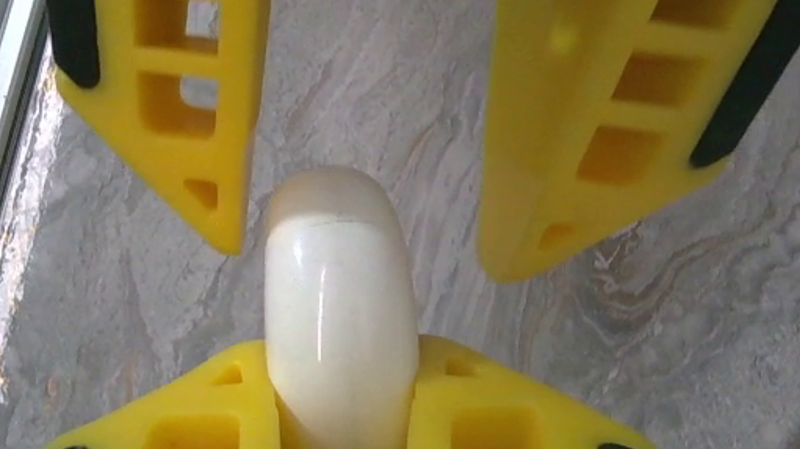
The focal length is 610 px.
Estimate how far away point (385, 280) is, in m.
0.081
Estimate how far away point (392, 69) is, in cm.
30.9
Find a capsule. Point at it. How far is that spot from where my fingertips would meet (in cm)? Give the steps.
Where the fingertips would meet: at (343, 376), depth: about 9.4 cm
Capsule: at (338, 290), depth: about 7.8 cm
Forward = object depth - fingertip depth = 7.8 - 9.4 = -1.6 cm
Right of the fingertips: about -0.1 cm
Down from the fingertips: about -1.7 cm
Straight-line distance = sqrt(forward^2 + right^2 + down^2) = sqrt((-1.6)^2 + (-0.1)^2 + (-1.7)^2) = 2.3 cm
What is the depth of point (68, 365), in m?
0.251
